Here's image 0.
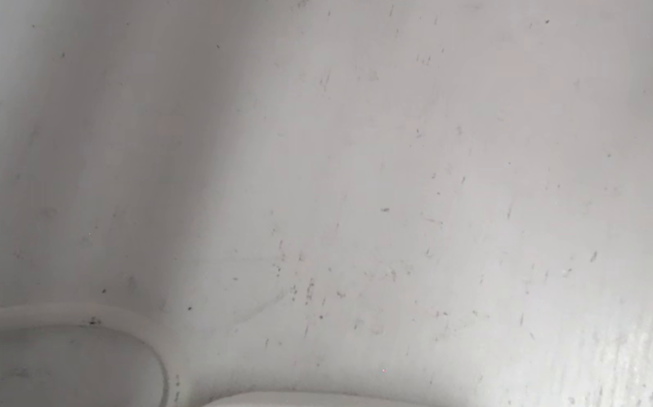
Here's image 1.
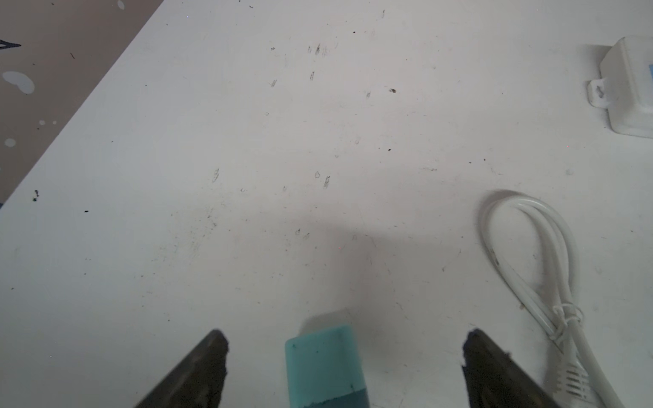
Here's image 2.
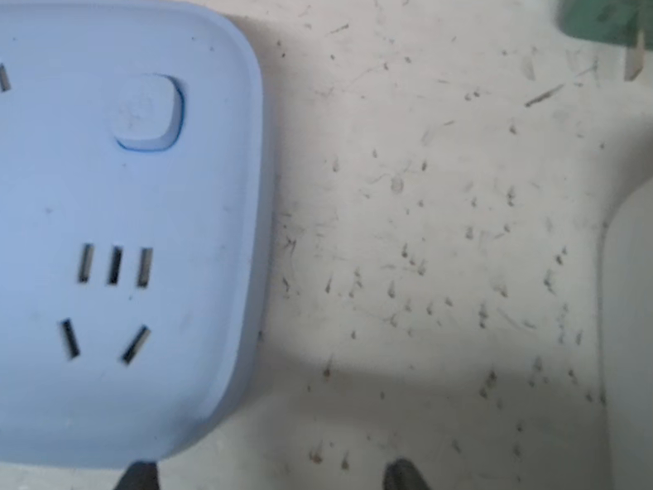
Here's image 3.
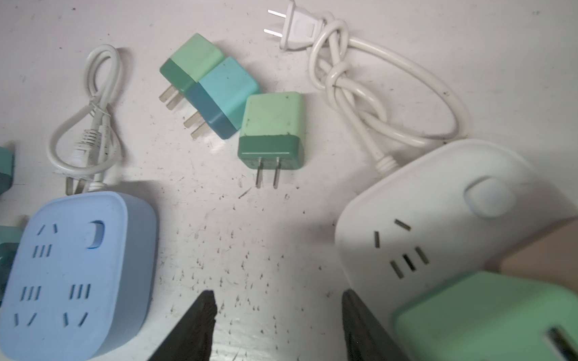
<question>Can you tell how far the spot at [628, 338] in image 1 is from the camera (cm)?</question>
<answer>17.0</answer>
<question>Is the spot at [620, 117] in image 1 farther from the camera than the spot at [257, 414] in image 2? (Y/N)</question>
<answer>Y</answer>
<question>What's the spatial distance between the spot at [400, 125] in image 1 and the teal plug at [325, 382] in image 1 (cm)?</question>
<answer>19.1</answer>
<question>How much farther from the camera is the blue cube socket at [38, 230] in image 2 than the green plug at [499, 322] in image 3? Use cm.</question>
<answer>5.3</answer>
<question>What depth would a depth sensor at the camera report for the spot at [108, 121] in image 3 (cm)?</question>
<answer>20.7</answer>
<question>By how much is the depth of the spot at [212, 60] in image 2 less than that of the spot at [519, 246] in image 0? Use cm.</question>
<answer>3.2</answer>
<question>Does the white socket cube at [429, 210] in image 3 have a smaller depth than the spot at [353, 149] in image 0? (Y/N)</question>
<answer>Y</answer>
